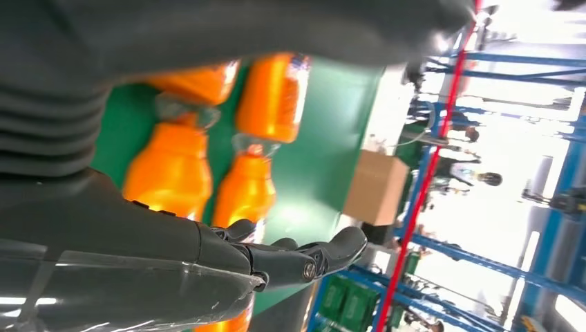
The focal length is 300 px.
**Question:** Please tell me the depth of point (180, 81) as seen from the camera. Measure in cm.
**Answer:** Estimated at 25.6 cm.

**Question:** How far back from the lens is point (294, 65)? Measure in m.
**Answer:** 0.380 m or so.

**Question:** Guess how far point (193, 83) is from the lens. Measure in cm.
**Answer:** Roughly 26.0 cm.

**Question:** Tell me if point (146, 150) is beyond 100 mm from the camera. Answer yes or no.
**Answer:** Yes

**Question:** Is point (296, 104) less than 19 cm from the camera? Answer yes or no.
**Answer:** No

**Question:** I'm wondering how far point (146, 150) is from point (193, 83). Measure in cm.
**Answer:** About 8.5 cm.

